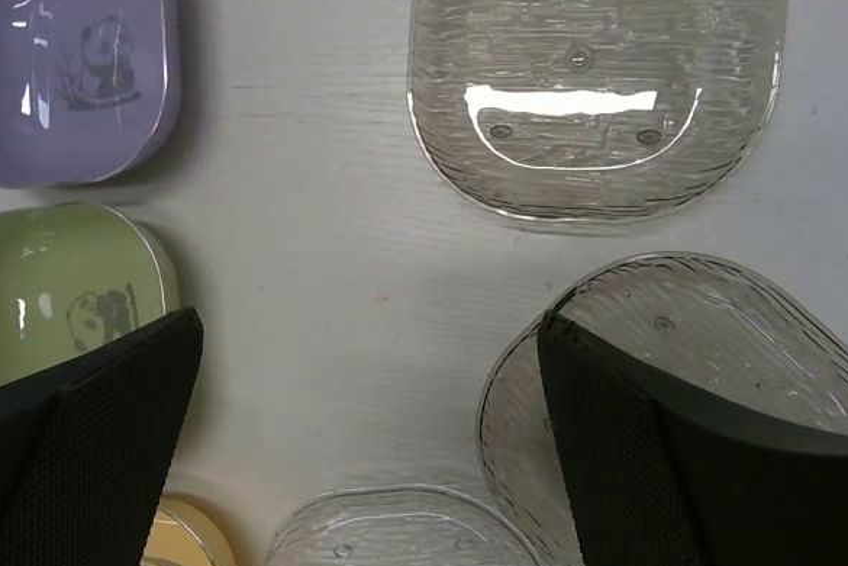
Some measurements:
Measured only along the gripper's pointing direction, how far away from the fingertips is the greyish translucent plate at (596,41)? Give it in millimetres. Roughly 146 mm ahead of the tips.
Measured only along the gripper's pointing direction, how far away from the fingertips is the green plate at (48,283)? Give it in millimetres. Roughly 116 mm ahead of the tips.
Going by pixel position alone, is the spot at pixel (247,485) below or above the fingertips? In the photo, the spot at pixel (247,485) is below the fingertips.
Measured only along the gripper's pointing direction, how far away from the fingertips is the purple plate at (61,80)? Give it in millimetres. Roughly 198 mm ahead of the tips.
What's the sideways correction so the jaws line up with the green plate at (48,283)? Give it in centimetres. Looks like 19.7 cm left.
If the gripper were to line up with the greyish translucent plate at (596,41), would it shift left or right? Right, as far as I can tell.
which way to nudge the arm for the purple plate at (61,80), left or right Left, I think.
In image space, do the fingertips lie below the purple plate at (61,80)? Yes.
